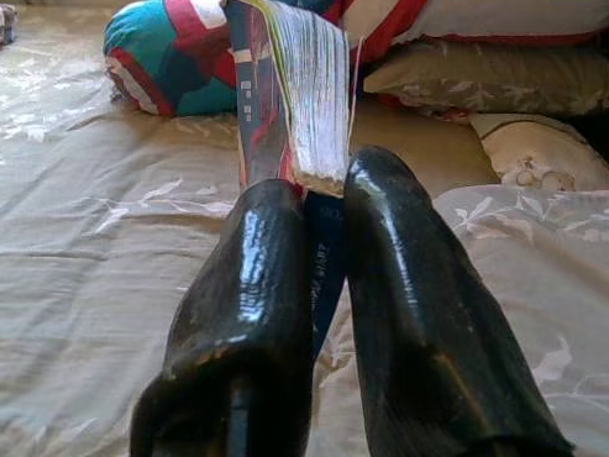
(1) Work out how far the book at pixel x=290, y=96 is from the camera's viewpoint. Report lengths in cm. Return JSON.
Solution: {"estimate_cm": 10}
(2) How much greater is the camera distance to the surface at x=575, y=153 than to the surface at x=600, y=285? Report lengths in cm. Return JSON.
Solution: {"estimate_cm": 30}
(3) Measure the straight-line distance from the book at pixel x=290, y=96 to the surface at x=575, y=153. Report lengths in cm. Return JSON.
Solution: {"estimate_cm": 77}
(4) The surface at x=571, y=182 or the surface at x=388, y=50, which one's closer? Return JSON.
Solution: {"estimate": "surface at x=571, y=182"}
(5) Depth of the surface at x=74, y=69 from the viewer? Report lengths in cm. Return JSON.
Solution: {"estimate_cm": 103}
(6) distance camera the surface at x=439, y=138
Report lengths in cm. Return JSON.
Solution: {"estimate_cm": 84}
(7) From where this photo was taken, how far away is the surface at x=95, y=177? Report lengths in cm. Return JSON.
Solution: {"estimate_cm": 75}
